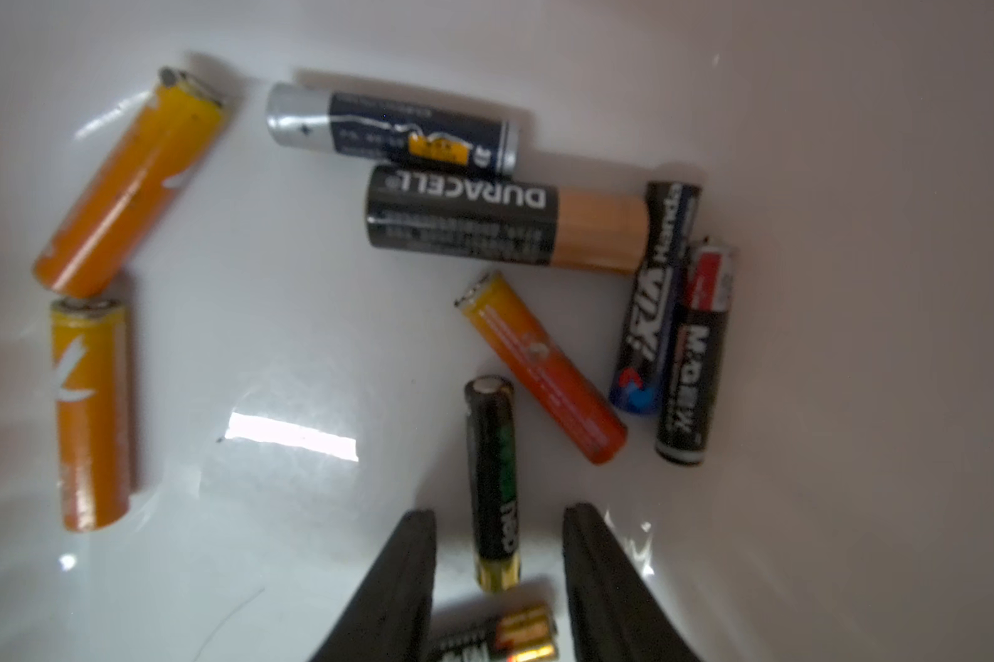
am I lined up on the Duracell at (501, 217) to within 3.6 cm no
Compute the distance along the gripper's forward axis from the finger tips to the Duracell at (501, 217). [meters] About 0.009 m.
